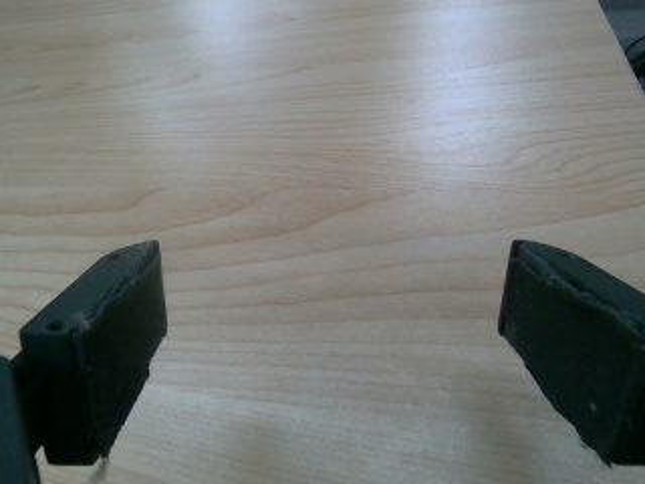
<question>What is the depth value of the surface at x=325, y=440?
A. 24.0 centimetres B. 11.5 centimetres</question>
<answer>B</answer>
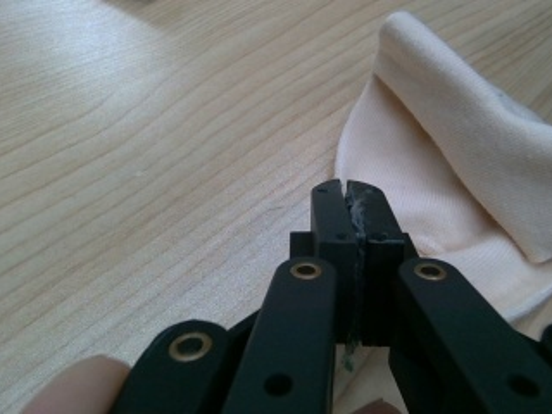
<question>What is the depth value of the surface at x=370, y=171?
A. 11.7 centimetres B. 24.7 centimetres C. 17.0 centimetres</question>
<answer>A</answer>
